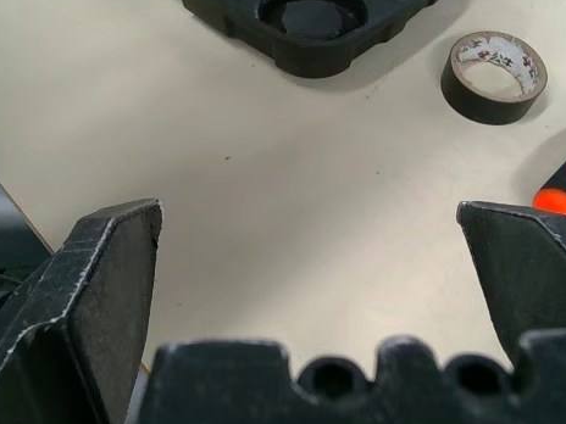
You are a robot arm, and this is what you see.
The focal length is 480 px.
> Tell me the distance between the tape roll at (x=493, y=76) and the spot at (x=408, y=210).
3.9 in
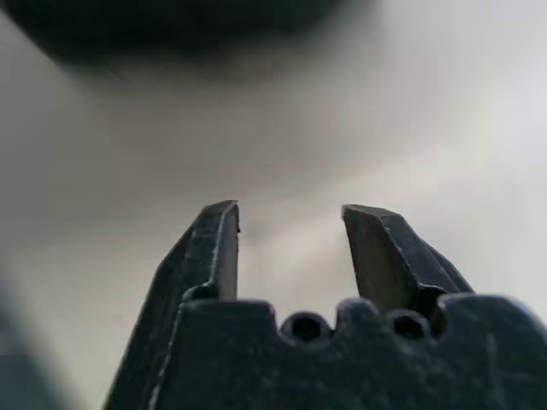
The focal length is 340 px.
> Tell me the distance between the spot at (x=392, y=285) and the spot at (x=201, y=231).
1.7 in
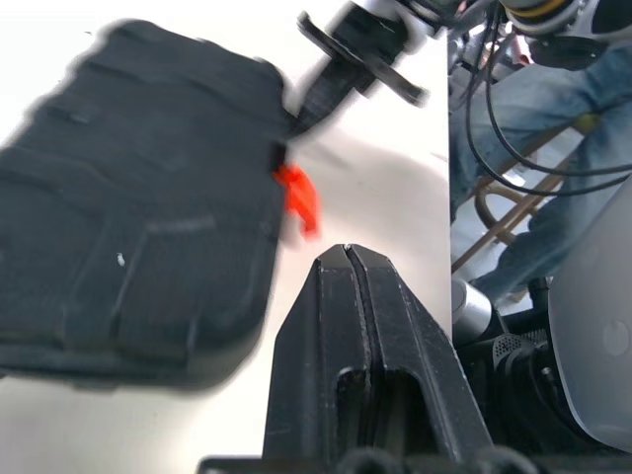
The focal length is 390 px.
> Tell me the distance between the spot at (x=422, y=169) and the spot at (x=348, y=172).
3.4 in
